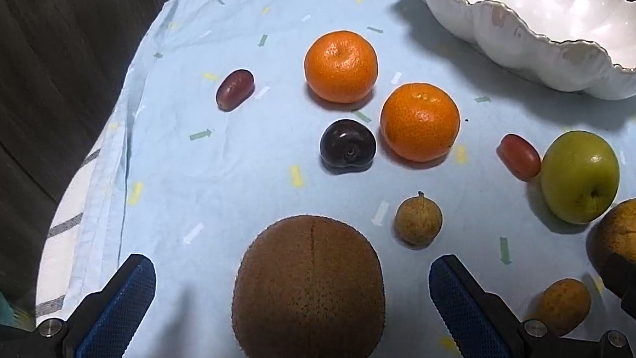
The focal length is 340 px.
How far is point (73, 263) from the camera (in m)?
0.161
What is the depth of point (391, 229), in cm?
15.7
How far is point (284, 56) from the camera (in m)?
0.260
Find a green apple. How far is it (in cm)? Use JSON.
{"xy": [580, 166], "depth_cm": 11.7}
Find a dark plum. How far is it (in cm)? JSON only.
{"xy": [348, 146], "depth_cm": 17.2}
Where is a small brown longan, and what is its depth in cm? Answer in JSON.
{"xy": [564, 305], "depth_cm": 9.6}
